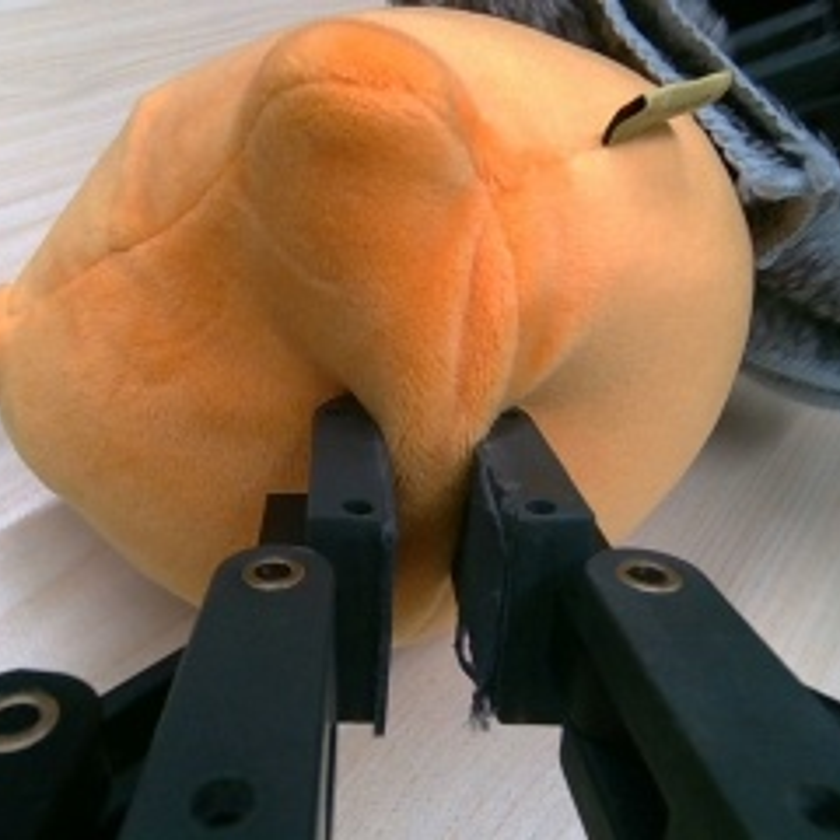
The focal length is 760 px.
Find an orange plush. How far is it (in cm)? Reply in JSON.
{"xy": [362, 222], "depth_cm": 8.6}
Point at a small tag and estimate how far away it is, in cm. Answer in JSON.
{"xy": [663, 110], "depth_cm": 9.8}
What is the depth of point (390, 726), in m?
0.15
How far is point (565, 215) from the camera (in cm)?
9.4
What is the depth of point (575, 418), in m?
0.11
